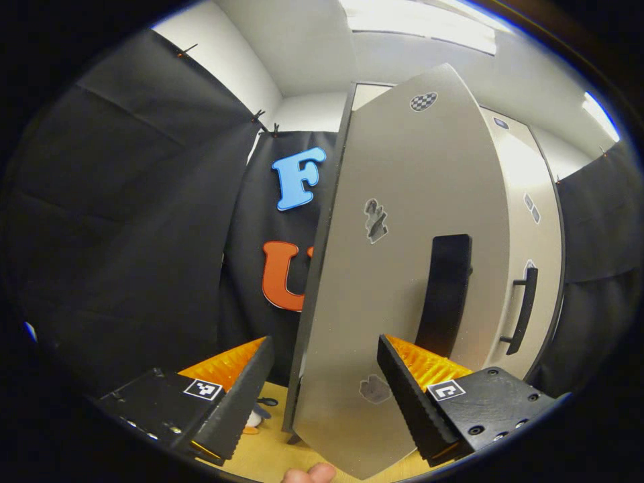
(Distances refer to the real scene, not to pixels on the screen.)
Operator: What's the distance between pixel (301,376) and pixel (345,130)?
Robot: That's roughly 549 mm.
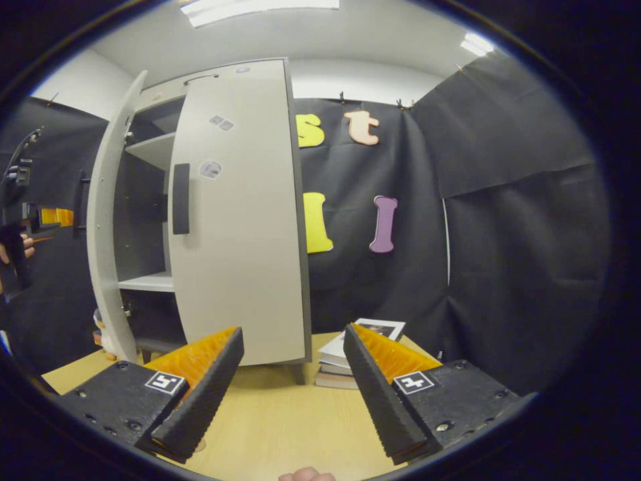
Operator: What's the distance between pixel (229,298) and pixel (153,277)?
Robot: That's roughly 358 mm.
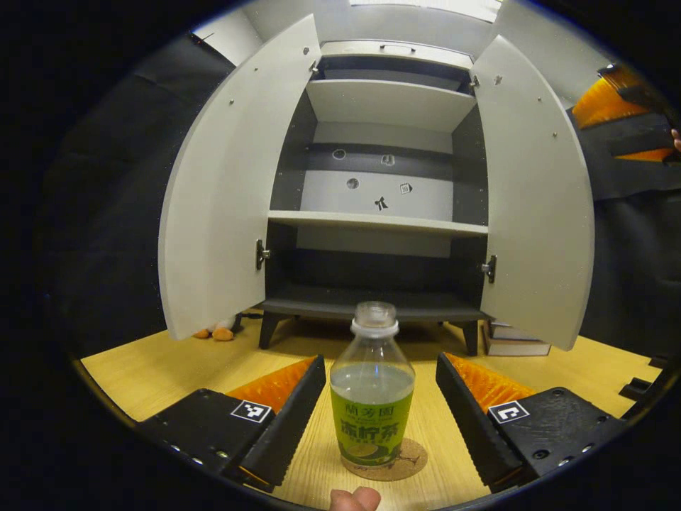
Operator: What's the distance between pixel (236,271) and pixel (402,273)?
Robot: That's roughly 473 mm.
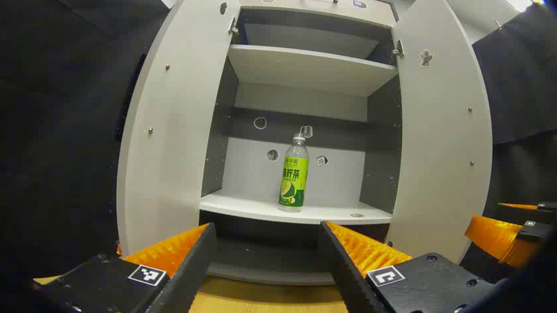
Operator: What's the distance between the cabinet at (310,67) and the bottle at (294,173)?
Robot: That's roughly 339 mm.
